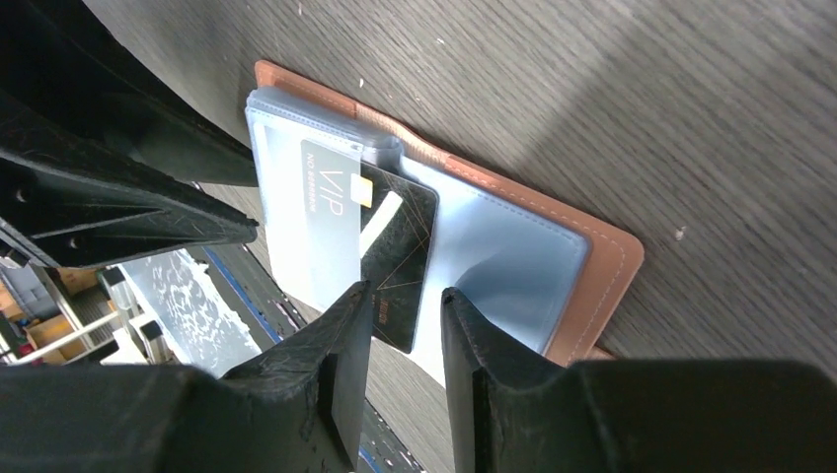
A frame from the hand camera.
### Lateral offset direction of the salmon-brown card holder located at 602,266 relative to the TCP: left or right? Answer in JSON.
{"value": "right"}

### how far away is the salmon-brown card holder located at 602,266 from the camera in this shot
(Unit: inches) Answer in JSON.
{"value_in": 4.3}

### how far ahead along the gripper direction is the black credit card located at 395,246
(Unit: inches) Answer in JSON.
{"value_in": 0.5}

